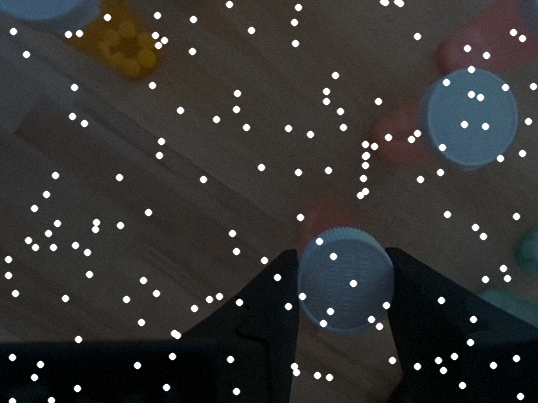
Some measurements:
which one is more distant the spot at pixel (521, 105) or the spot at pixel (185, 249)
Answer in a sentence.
The spot at pixel (185, 249) is the farther one.
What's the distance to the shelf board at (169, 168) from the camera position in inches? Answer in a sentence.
Its depth is about 11.5 in.
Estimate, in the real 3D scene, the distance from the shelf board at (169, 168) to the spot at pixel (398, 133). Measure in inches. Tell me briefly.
Estimated: 8.0 in.
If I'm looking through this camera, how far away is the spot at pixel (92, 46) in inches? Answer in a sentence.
It's roughly 5.1 in from the lens.
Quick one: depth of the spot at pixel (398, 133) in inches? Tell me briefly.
About 5.3 in from the camera.
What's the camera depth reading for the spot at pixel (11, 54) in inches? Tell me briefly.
Estimated at 11.3 in.
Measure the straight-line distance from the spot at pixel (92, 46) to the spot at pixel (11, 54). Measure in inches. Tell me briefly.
Looks like 8.3 in.
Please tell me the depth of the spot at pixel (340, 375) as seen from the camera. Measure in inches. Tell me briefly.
Roughly 12.0 in from the viewpoint.
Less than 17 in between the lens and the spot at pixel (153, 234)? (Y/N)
Y.
